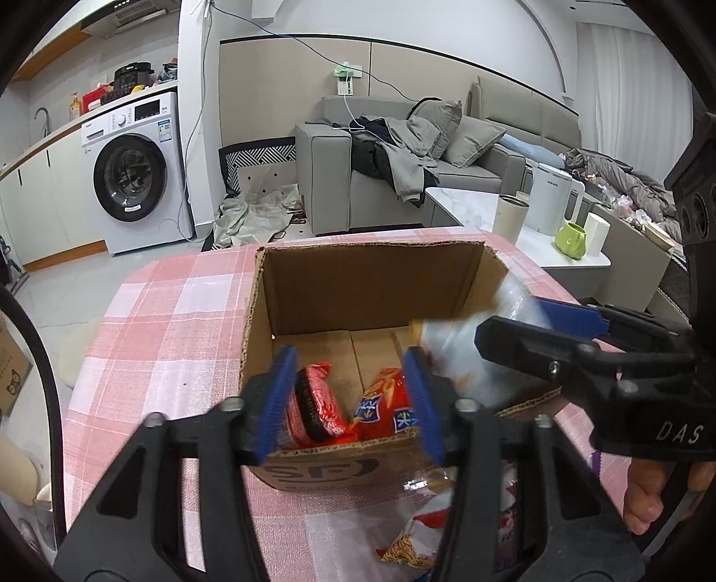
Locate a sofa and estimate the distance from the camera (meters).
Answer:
(373, 200), 1.346 meters

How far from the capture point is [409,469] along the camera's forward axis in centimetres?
13.6

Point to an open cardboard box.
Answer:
(371, 291)

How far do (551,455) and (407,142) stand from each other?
61.81 inches

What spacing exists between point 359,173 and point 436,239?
2.961 feet

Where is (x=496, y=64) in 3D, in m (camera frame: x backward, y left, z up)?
(-1.644, -1.301, 1.949)

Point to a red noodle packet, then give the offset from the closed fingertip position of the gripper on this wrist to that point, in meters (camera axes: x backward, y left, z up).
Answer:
(313, 403), offset (-0.035, 0.025, -0.045)

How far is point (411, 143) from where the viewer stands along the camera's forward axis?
137.1cm

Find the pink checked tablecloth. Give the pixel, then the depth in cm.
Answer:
(178,323), 28.5 cm

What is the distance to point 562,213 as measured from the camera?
71.7cm

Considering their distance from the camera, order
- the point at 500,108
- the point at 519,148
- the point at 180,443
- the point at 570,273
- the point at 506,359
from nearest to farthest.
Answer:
1. the point at 180,443
2. the point at 506,359
3. the point at 570,273
4. the point at 519,148
5. the point at 500,108

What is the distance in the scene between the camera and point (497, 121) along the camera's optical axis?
1.821 m

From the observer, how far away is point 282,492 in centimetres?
15.3

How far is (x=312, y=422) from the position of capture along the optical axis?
15.6 centimetres

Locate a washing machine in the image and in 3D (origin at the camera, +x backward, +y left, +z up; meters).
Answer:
[130, 178], at (-1.138, 1.288, 0.593)

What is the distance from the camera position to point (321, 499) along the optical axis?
151 mm

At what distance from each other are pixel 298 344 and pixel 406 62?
7.133 ft

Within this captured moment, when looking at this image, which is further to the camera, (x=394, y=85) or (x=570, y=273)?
(x=394, y=85)

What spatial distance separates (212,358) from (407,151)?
1.378 metres

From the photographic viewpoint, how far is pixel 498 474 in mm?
46

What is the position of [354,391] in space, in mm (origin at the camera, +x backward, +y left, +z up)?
(-222, -2, -94)

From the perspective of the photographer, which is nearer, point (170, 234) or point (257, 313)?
point (257, 313)
